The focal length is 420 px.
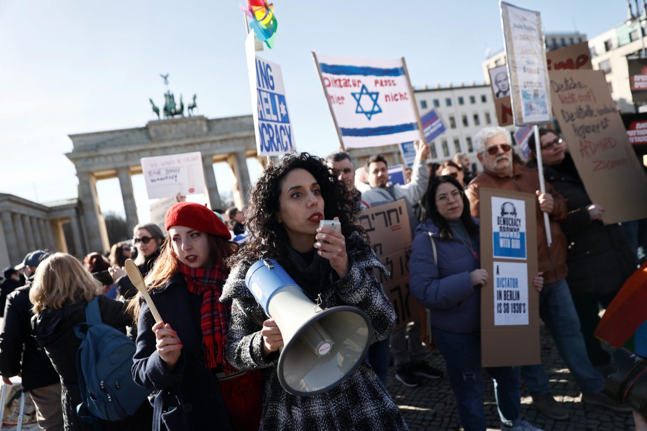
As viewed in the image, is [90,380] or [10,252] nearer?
[90,380]

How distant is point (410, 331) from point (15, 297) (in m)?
3.76

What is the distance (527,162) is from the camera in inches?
184

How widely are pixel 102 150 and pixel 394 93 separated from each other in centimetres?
3788

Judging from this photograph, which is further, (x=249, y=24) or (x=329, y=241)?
(x=249, y=24)

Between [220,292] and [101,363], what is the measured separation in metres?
1.33

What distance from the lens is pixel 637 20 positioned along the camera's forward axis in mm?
16172

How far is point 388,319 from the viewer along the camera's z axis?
1.66 metres

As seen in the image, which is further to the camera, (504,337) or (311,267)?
(504,337)

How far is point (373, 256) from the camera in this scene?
1766mm

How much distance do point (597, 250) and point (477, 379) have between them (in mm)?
1806

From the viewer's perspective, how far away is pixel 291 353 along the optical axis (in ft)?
4.47

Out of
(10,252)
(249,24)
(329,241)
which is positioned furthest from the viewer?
(10,252)

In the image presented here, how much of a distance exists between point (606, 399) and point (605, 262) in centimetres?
115

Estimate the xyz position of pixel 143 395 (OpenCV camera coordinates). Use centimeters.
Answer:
(-117, 117, 276)

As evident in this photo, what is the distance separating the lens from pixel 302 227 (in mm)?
1739

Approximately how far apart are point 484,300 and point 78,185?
42330 mm

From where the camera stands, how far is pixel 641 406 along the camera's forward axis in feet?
4.72

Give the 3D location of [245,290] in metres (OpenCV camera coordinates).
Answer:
(-0.30, 0.29, 1.64)

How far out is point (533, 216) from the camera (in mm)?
3234

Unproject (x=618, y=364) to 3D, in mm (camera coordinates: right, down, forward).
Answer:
(1108, 560, 1594)

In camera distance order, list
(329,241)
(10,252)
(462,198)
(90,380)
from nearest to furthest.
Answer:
(329,241) < (90,380) < (462,198) < (10,252)

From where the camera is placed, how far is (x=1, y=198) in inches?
1220
